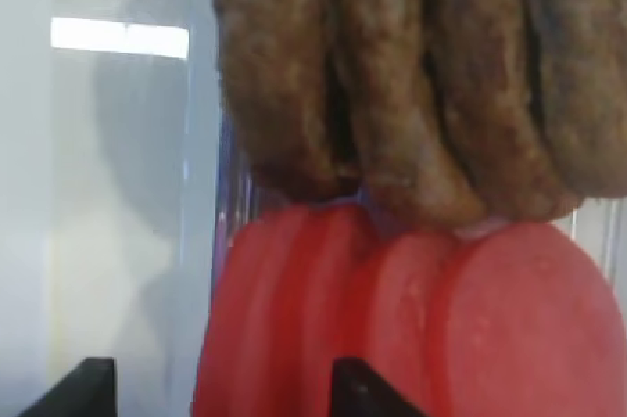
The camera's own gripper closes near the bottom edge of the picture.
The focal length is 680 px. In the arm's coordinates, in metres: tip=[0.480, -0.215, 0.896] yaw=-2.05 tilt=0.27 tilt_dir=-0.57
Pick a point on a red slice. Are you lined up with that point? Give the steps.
Red slice: at (530, 374)
Going straight down, the gripper lands at: (223, 398)
Gap right in the image ≈ 0.077 m
Gap up in the image ≈ -0.006 m, ignoring height (the point only appears above the landing spot because of the viewpoint)
Image right, in the arm's axes = (cos(yaw), sin(yaw)) = (cos(-2.05), sin(-2.05)) = (-0.461, -0.887)
Image up, in the arm's axes = (-sin(yaw), cos(yaw)) = (0.887, -0.461)
Move = gap right * image right + gap up * image up = 0.077 * (-0.461, -0.887) + (-0.006) * (0.887, -0.461) = (-0.041, -0.066) m
Goal = tip + move = (0.480, -0.215) + (-0.041, -0.066) = (0.439, -0.281) m
Length of the move = sqrt((-0.041)^2 + (-0.066)^2) = 0.078 m
Lined up (within 0.02 m)? 0.078 >= 0.02, so no
